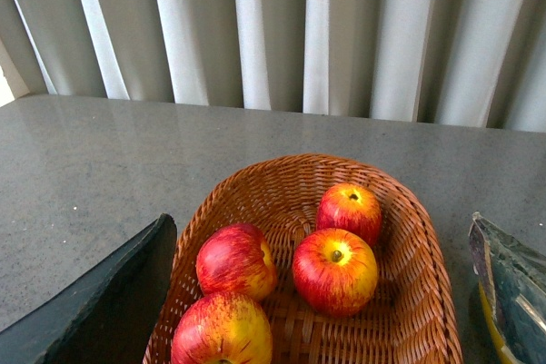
(1) how far the apple basket at 405,327 from gripper fingers
In centimetres, please. Roughly is fine.
Solution: About 26cm
